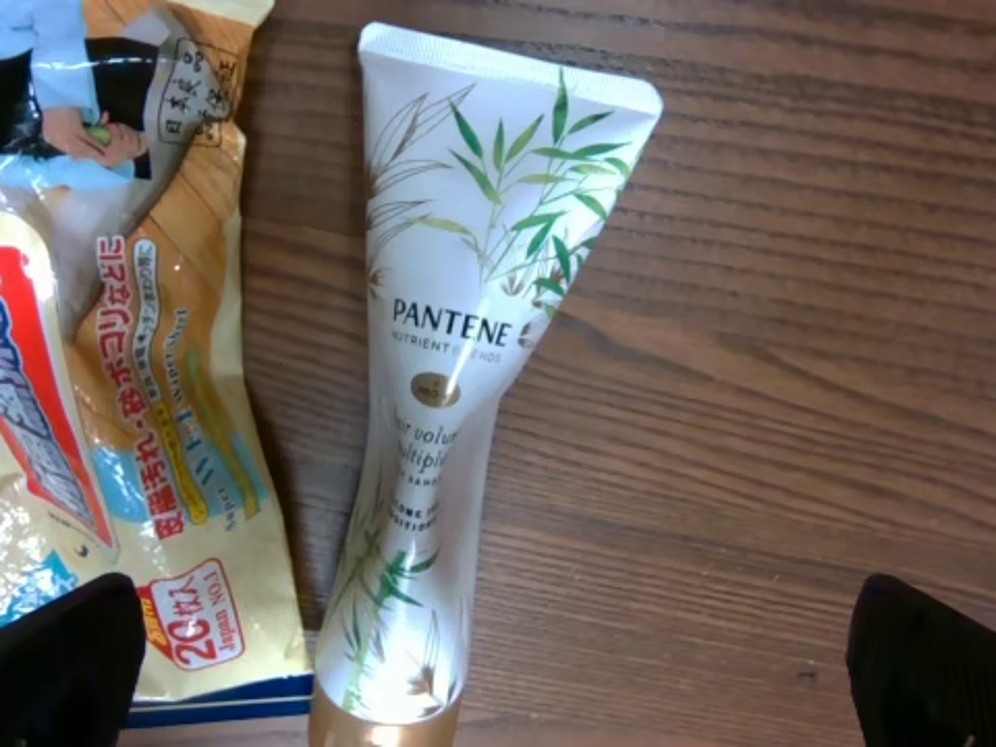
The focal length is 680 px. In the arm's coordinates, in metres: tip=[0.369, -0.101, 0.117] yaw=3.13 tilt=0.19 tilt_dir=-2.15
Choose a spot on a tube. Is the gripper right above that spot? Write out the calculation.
Tube: pixel (507, 133)
Where the gripper would land: (449, 426)
Offset right in the picture ≈ 0.015 m
Offset up in the picture ≈ 0.069 m
Picture right, in the arm's axes = (cos(yaw), sin(yaw)) = (cos(3.13), sin(3.13)) = (-1.000, 0.012)
Picture up, in the arm's axes = (-sin(yaw), cos(yaw)) = (-0.012, -1.000)
Move = offset right × picture right + offset up × picture up = 0.015 × (-1.000, 0.012) + 0.069 × (-0.012, -1.000) = (-0.016, -0.069) m
Goal = tip + move = (0.369, -0.101) + (-0.016, -0.069) = (0.353, -0.170) m
Distance to move = √((-0.016)² + (-0.069)²) = 0.071 m
Lined up (within 0.02 m)? 0.071 ≥ 0.02, so no
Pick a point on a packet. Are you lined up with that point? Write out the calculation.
Packet: pixel (32, 144)
Where the gripper would land: (449, 426)
Offset right in the picture ≈ -0.087 m
Offset up in the picture ≈ 0.065 m
Picture right, in the arm's axes = (cos(yaw), sin(yaw)) = (cos(3.13), sin(3.13)) = (-1.000, 0.012)
Picture up, in the arm's axes = (-sin(yaw), cos(yaw)) = (-0.012, -1.000)
Move = offset right × picture right + offset up × picture up = -0.087 × (-1.000, 0.012) + 0.065 × (-0.012, -1.000) = (0.086, -0.066) m
Goal = tip + move = (0.369, -0.101) + (0.086, -0.066) = (0.455, -0.167) m
Distance to move = √(0.086² + (-0.066)²) = 0.108 m
Lined up (within 0.02 m)? 0.108 ≥ 0.02, so no
